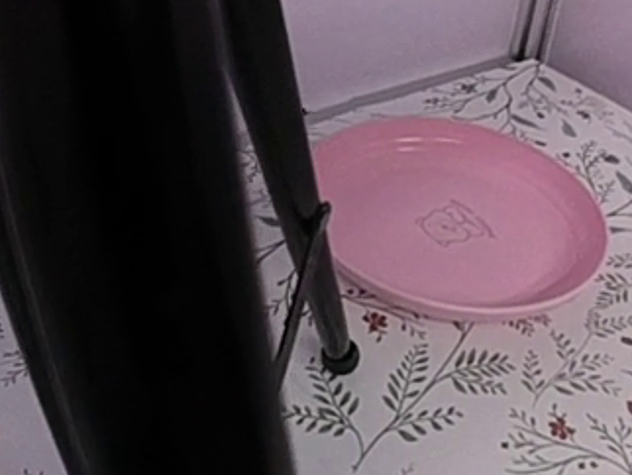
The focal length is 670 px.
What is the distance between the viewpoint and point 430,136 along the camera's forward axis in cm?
47.1

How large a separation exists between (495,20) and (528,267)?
0.36m

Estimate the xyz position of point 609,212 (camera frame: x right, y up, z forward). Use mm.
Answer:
(214, 20, 457)

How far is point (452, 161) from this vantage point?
1.528 ft

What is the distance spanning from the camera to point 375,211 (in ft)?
1.38

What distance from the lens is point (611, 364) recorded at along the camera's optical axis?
342 mm

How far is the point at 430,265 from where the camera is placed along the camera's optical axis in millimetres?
387

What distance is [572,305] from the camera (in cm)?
37.8

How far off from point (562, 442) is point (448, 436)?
0.06 meters

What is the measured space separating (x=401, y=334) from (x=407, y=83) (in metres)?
0.33

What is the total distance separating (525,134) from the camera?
0.53m

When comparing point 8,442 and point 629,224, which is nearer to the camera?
point 8,442

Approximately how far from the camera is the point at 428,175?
45.6 cm

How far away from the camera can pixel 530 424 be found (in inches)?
12.18

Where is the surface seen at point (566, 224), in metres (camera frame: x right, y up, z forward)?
(0.165, 0.010, 0.423)

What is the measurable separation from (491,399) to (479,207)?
0.511ft

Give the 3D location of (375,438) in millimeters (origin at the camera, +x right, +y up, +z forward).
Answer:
(28, -93, 299)

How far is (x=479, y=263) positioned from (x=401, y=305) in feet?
0.22

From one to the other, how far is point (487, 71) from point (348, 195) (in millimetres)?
320
